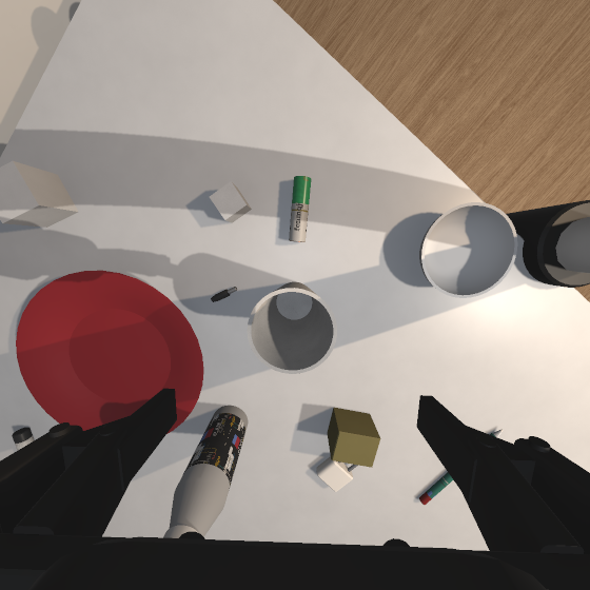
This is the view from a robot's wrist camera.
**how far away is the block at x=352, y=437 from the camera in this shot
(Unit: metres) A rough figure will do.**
0.27 m

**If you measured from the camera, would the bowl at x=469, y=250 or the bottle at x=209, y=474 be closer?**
the bottle

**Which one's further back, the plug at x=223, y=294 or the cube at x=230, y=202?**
the plug

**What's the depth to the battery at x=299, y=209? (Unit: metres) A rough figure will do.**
0.25 m

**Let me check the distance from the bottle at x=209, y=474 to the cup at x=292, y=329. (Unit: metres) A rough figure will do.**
0.15 m

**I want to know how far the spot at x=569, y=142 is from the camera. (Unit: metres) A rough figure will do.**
1.01 m

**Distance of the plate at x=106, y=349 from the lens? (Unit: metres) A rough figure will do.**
0.30 m

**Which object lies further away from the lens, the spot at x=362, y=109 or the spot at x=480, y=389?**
the spot at x=480, y=389

